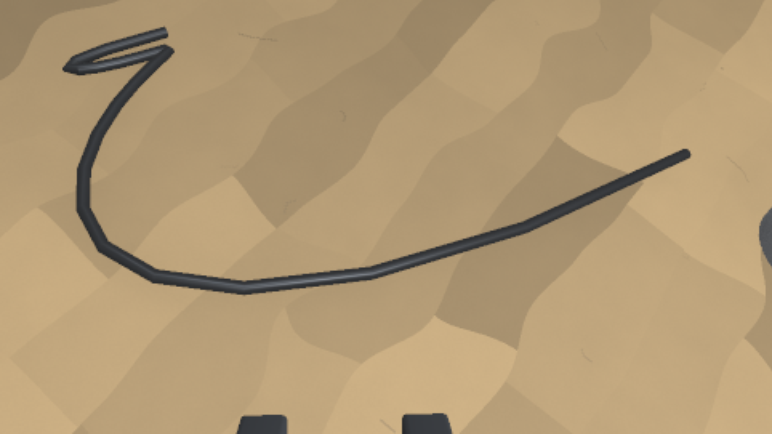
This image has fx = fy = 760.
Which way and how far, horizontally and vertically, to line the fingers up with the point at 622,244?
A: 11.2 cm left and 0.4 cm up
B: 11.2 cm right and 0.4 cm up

B

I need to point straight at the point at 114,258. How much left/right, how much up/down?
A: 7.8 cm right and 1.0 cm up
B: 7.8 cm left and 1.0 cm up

B

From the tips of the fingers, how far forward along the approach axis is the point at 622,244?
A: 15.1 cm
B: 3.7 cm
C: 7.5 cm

A

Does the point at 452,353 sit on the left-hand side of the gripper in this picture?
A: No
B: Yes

A

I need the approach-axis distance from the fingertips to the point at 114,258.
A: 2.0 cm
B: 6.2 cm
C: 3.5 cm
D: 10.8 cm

D

